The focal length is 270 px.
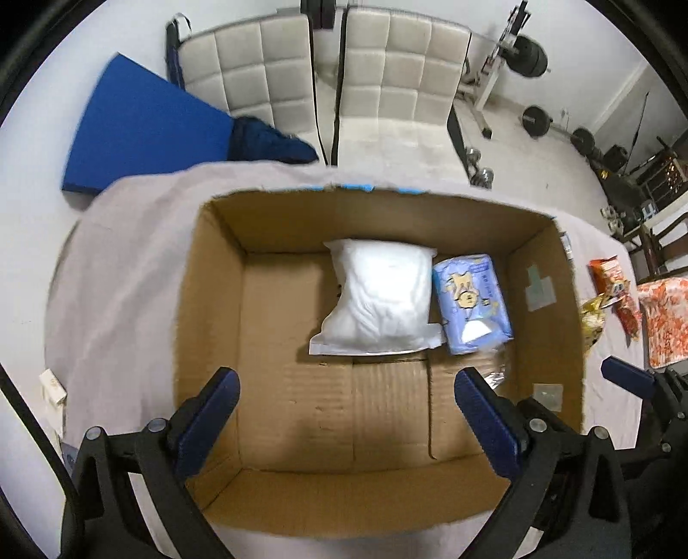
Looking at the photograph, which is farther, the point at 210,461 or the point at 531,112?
the point at 531,112

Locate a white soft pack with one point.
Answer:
(382,296)

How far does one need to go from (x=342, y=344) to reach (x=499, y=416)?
163 millimetres

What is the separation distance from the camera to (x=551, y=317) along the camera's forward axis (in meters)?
0.21

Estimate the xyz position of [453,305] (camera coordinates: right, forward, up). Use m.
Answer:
(0.103, 0.237, -0.014)

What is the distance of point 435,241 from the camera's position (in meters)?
0.26

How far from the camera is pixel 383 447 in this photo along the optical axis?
9.03 inches

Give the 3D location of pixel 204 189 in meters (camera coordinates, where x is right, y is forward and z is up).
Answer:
(-0.182, 0.291, 0.131)

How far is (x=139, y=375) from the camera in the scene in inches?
8.74

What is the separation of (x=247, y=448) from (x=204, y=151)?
62.2 centimetres

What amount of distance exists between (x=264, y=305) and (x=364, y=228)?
0.13m

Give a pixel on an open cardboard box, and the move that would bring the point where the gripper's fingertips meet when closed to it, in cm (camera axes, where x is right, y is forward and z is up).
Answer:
(206, 327), offset (-11.0, 5.9, 0.6)

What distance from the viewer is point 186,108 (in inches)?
16.50

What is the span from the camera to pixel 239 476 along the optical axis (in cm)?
19.3

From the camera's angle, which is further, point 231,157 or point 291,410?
point 231,157

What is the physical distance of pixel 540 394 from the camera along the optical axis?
0.21m

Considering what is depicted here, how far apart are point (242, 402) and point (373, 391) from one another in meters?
0.13

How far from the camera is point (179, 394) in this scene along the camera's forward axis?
14.3cm

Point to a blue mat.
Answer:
(142,129)

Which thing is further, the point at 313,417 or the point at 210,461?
the point at 313,417
